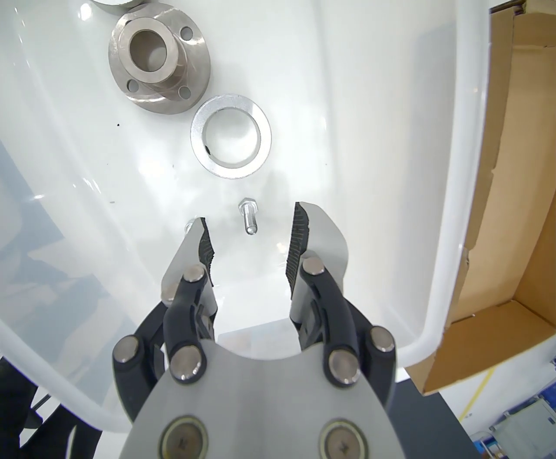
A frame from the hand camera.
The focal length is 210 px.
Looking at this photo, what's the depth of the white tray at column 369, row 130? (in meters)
0.152 m
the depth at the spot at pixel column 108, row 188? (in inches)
5.9 in
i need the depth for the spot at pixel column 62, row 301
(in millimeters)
146 mm
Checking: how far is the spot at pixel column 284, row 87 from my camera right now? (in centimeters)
13.6 cm
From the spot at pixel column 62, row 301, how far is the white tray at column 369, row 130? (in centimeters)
25.9 cm
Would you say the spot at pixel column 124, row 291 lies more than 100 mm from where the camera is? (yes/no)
Yes
